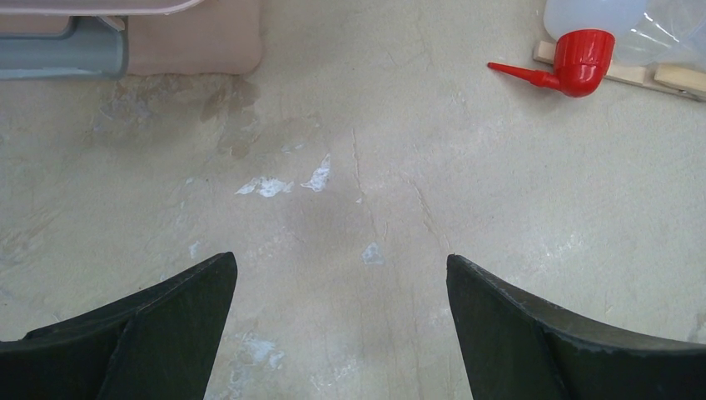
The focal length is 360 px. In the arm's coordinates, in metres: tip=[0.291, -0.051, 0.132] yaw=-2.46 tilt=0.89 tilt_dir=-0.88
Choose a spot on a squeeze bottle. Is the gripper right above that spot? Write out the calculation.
Squeeze bottle: pixel (584, 22)
Spot straight below the gripper: (348, 241)
Error right in the image ≈ 0.153 m
Error up in the image ≈ 0.146 m
Image right, in the arm's axes = (cos(yaw), sin(yaw)) = (cos(-2.46), sin(-2.46)) = (-0.777, -0.630)
Image up, in the arm's axes = (-sin(yaw), cos(yaw)) = (0.630, -0.777)
Move = error right × image right + error up × image up = 0.153 × (-0.777, -0.630) + 0.146 × (0.630, -0.777) = (-0.027, -0.210) m
New position = tip + move = (0.291, -0.051) + (-0.027, -0.210) = (0.264, -0.261) m
Length of the move = √((-0.027)² + (-0.210)²) = 0.212 m
Lined up (within 0.02 m)? 0.212 ≥ 0.02, so no
